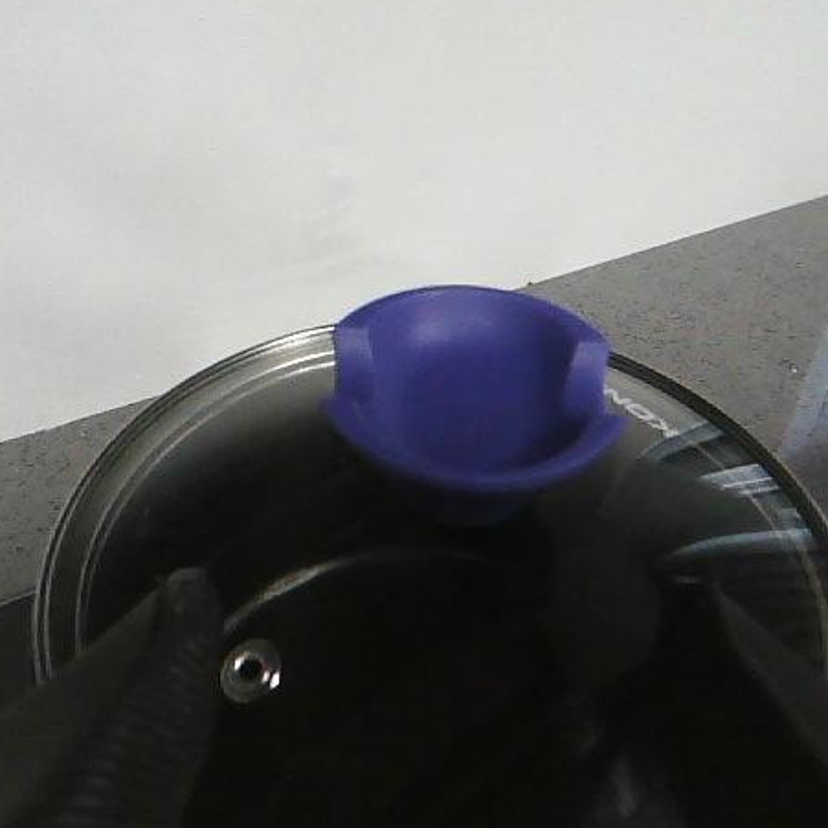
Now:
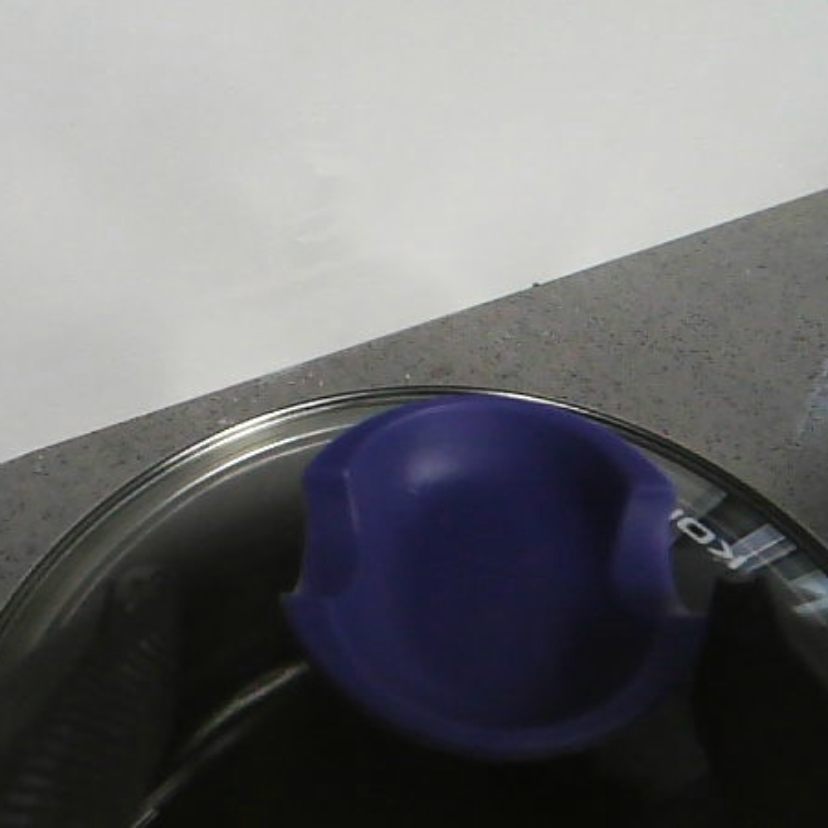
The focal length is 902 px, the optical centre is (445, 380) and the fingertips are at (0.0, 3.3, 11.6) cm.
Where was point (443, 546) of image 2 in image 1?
[432, 382]
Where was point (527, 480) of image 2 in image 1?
[498, 342]
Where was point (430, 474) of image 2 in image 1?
[425, 337]
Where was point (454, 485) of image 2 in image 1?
[447, 349]
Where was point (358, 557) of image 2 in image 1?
[376, 386]
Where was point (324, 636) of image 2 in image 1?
[352, 423]
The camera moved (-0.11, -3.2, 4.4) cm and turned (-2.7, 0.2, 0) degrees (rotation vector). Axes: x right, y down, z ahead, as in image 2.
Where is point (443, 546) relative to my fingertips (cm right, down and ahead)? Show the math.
Same point in image 1: (432, 382)
Lens distortion: small
With the camera's turn undone = (432, 382) rotated by (2.7, -0.2, 0) degrees = (429, 339)
Disparity in y = 339 − 546 = -207 px
Pixels from centre = 339 − 380 = -41 px
Depth = (focal length × move down − pixels from centre × move ahead) ÷ disparity = (902 × (-3.2) − (-41) × 4.4) ÷ (-207) = (-2886.4 − (-180.4)) ÷ (-207) = -2706 ÷ (-207) = 13.1 cm
Right of the camera = (x − centre x) × depth ÷ focal length = (443 − 445) × 13.1 ÷ 902 = 0.0 cm
Down from the camera = (y − centre y) × depth ÷ focal length = (546 − 380) × 13.1 ÷ 902 = 2.4 cm
From the fingertips = (right, down, depth) − fingertips = (0.0, 2.4, 13.1) − (0.0, 3.3, 11.6) = (0.0, -0.9, 1.5) cm
Would the fingertips close on that exact spot? no
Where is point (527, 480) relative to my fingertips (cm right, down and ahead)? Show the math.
Same point in image 1: (498, 342)
Lens distortion: small
With the camera's turn undone = (498, 342) rotated by (2.7, -0.2, 0) degrees = (495, 299)
Disparity in y = 299 − 480 = -181 px
Pixels from centre = 299 − 380 = -81 px
Depth = (focal length × move down − pixels from centre × move ahead) ÷ disparity = (902 × (-3.2) − (-81) × 4.4) ÷ (-181) = (-2886.4 − (-356.4)) ÷ (-181) = -2530 ÷ (-181) = 14.0 cm
Right of the camera = (x − centre x) × depth ÷ focal length = (527 − 445) × 14.0 ÷ 902 = 1.3 cm
Down from the camera = (y − centre y) × depth ÷ focal length = (480 − 380) × 14.0 ÷ 902 = 1.6 cm
From the fingertips = (right, down, depth) − fingertips = (1.3, 1.6, 14.0) − (0.0, 3.3, 11.6) = (1.3, -1.7, 2.4) cm
Would the fingertips close on that exact spot? no
